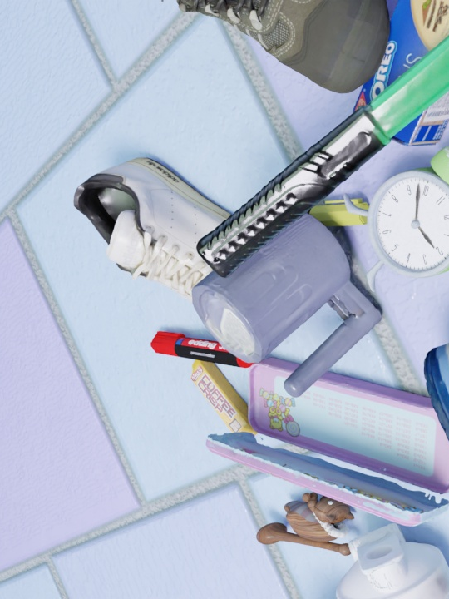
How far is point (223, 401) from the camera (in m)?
0.741
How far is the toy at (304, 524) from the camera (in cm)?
70.2
